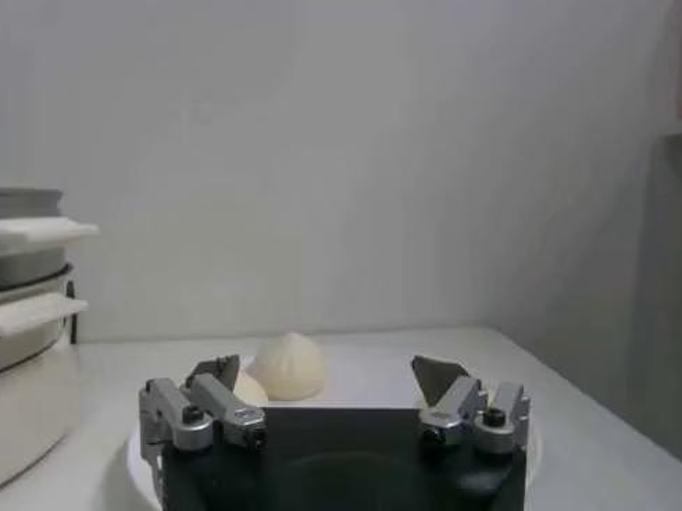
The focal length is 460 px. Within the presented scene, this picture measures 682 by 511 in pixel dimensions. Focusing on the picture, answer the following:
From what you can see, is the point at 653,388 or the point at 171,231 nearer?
the point at 171,231

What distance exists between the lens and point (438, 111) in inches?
25.09

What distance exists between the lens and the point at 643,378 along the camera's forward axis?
0.742m

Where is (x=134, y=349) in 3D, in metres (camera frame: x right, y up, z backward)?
(-0.291, -0.131, -0.623)

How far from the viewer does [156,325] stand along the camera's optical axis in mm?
656

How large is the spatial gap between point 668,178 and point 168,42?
0.717 m

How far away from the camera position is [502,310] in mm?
701

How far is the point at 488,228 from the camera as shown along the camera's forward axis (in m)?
0.676

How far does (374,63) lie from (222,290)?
374mm

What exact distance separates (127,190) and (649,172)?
0.737 metres

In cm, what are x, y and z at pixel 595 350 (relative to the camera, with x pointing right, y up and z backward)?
(38.7, -14.6, -72.9)

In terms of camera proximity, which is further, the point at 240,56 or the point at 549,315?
the point at 549,315

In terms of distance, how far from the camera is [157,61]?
1.927 feet

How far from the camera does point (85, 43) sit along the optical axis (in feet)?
1.913

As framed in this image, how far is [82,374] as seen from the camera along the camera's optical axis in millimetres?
536

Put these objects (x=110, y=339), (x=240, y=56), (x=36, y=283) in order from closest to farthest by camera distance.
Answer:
(x=36, y=283) → (x=240, y=56) → (x=110, y=339)

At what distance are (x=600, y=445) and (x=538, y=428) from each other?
0.045m
